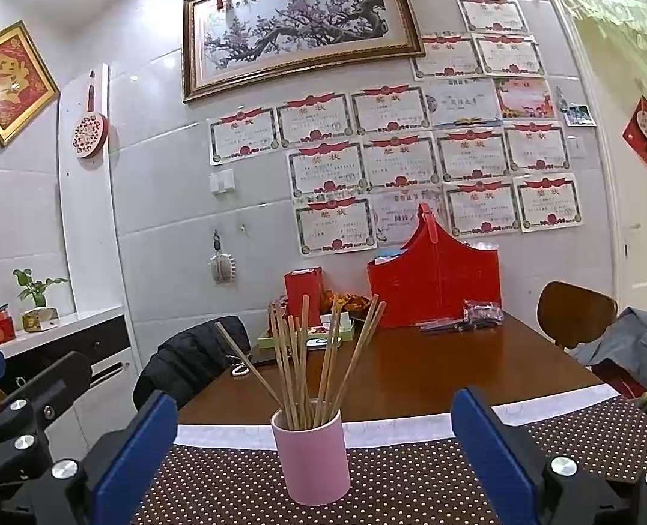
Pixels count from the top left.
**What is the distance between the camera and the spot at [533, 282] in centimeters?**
about 131 cm

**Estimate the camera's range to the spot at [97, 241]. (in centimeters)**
about 151 cm

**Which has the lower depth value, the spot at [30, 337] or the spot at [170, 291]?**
the spot at [30, 337]

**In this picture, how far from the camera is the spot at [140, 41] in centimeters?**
about 149 cm

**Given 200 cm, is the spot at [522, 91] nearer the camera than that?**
yep

